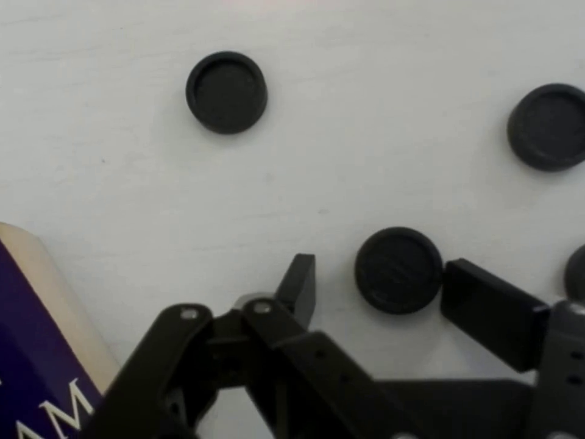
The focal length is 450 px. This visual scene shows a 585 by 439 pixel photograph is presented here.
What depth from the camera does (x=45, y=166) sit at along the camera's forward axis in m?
0.18

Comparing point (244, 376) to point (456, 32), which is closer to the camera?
point (244, 376)

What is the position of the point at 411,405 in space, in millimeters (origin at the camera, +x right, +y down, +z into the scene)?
(23, 37, 87)

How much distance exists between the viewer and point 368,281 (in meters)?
0.16

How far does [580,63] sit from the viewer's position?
16.6 centimetres

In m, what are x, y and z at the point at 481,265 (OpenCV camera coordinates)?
(0.069, 0.017, 0.161)

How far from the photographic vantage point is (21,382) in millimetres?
141

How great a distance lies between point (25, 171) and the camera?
0.19 metres

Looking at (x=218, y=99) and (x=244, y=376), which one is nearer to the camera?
(x=244, y=376)

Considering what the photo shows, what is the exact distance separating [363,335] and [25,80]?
174 mm

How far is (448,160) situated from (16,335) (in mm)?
159

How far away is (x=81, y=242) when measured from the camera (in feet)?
0.59

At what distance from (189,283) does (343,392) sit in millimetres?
102

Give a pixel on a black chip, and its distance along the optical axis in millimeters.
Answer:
[398, 270], 159 millimeters

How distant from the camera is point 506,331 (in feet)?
0.36

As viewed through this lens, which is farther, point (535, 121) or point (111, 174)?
point (111, 174)

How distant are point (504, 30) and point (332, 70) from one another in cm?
6.7

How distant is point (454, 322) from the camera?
0.16 meters
